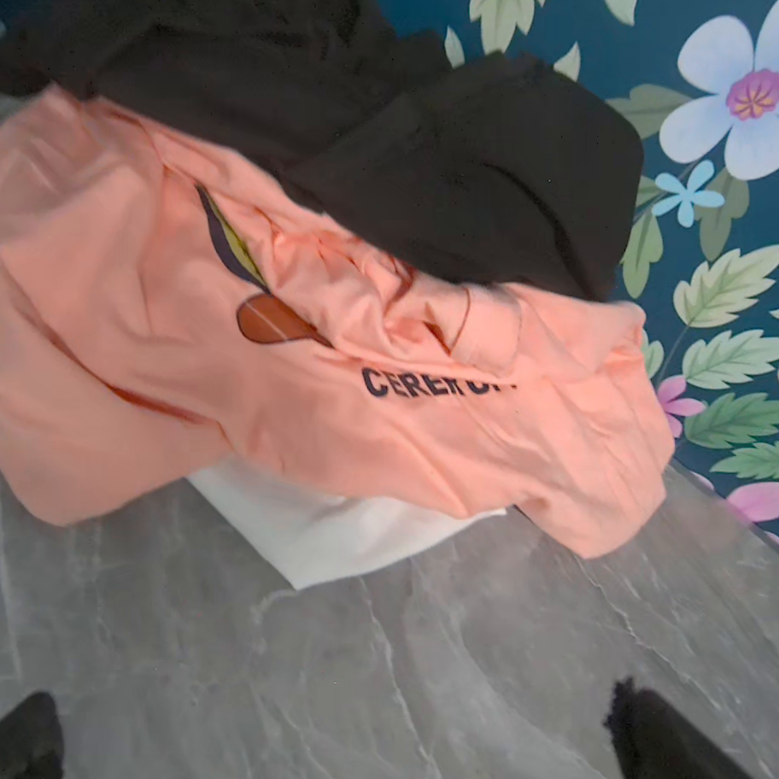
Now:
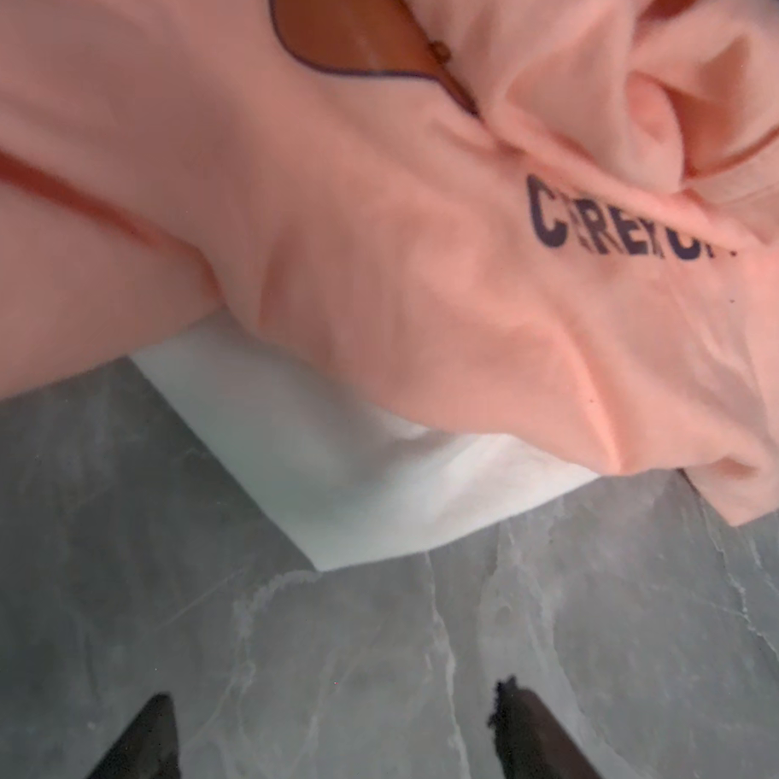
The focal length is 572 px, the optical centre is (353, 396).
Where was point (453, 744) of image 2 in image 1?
[397, 700]
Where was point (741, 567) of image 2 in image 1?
[620, 598]
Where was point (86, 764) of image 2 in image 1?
[181, 684]
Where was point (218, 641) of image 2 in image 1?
[243, 626]
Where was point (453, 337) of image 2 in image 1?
[342, 445]
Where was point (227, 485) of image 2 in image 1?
[241, 545]
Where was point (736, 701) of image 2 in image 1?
hidden
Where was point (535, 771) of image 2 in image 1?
on the gripper
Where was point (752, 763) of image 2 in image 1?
hidden
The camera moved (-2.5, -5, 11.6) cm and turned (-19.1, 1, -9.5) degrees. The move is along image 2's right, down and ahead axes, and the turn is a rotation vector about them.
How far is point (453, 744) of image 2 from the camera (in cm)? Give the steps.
In image 1: (397, 700)
Lens distortion: small, but non-square pixels can throw off triangulation
Estimated depth ≈ 15.0 cm
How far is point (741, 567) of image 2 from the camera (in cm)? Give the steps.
In image 1: (620, 598)
Lens distortion: small, but non-square pixels can throw off triangulation
Estimated depth ≈ 24.5 cm
